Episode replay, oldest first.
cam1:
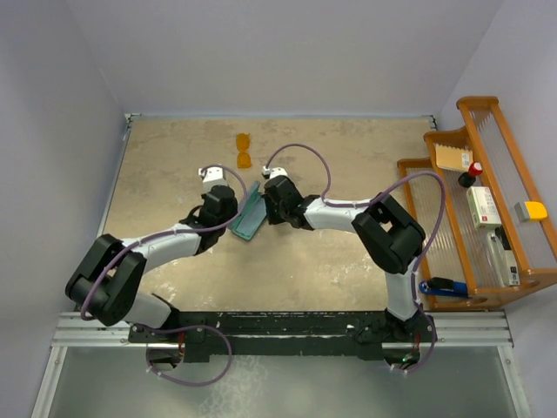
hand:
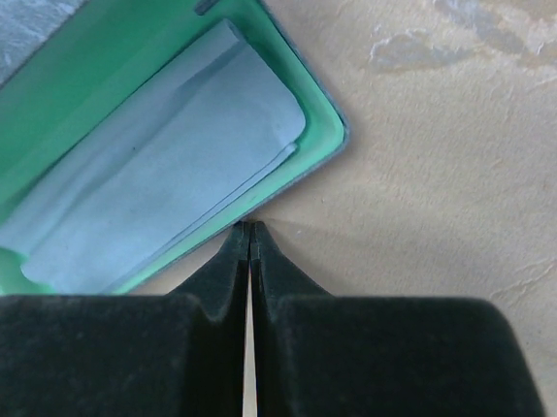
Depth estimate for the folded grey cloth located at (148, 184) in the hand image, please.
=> About 14.7 centimetres.
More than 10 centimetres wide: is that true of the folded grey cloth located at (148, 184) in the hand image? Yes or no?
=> No.
